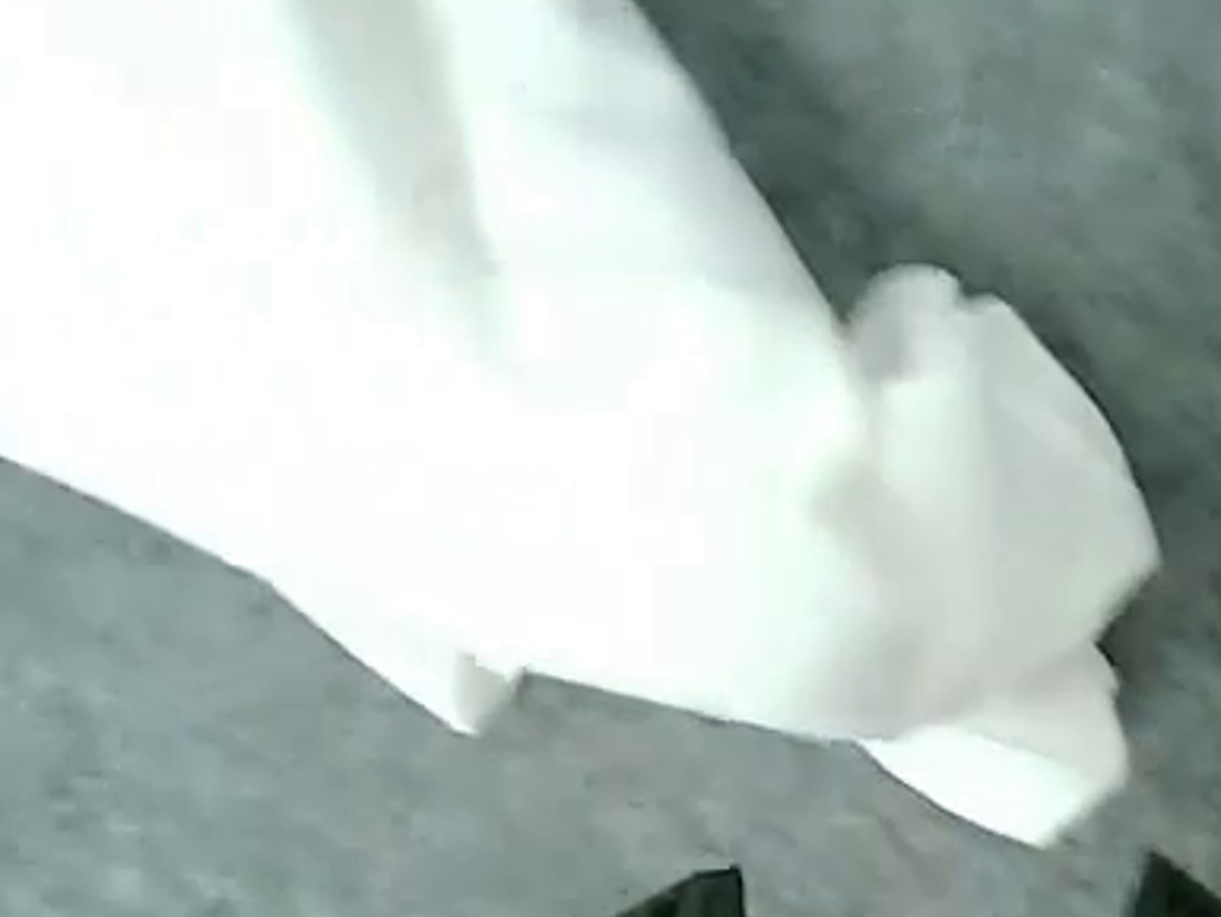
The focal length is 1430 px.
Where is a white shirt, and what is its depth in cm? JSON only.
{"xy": [486, 382], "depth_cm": 15.8}
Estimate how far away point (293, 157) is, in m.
0.154
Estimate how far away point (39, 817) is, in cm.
21.7
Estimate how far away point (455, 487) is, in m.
0.163
